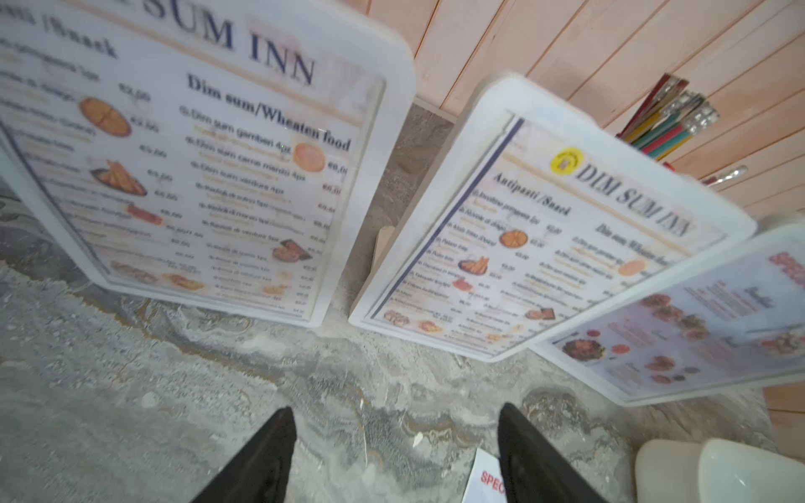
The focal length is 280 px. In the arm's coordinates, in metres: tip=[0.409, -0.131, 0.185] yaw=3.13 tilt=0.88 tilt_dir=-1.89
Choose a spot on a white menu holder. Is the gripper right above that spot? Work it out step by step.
White menu holder: at (202, 124)
Going straight down, the gripper lands at: (327, 388)
Offset right in the image ≈ -0.078 m
Offset up in the image ≈ 0.098 m
Image right, in the arm's axes = (cos(yaw), sin(yaw)) = (cos(3.13), sin(3.13)) = (-1.000, 0.012)
Image up, in the arm's axes = (-sin(yaw), cos(yaw)) = (-0.012, -1.000)
Move = offset right × image right + offset up × image up = -0.078 × (-1.000, 0.012) + 0.098 × (-0.012, -1.000) = (0.077, -0.099) m
Target = tip + move = (0.409, -0.131) + (0.077, -0.099) = (0.486, -0.230) m
Distance to move = √(0.077² + (-0.099)²) = 0.125 m
Lined up (within 0.02 m)? 0.125 ≥ 0.02, so no
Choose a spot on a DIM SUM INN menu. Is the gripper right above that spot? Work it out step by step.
DIM SUM INN menu: at (551, 231)
Going straight down, the gripper lands at: (327, 388)
Offset right in the image ≈ 0.093 m
Offset up in the image ≈ 0.080 m
Image right, in the arm's axes = (cos(yaw), sin(yaw)) = (cos(3.13), sin(3.13)) = (-1.000, 0.012)
Image up, in the arm's axes = (-sin(yaw), cos(yaw)) = (-0.012, -1.000)
Move = offset right × image right + offset up × image up = 0.093 × (-1.000, 0.012) + 0.080 × (-0.012, -1.000) = (-0.094, -0.079) m
Target = tip + move = (0.409, -0.131) + (-0.094, -0.079) = (0.315, -0.210) m
Distance to move = √((-0.094)² + (-0.079)²) = 0.123 m
Lined up (within 0.02 m)? 0.123 ≥ 0.02, so no
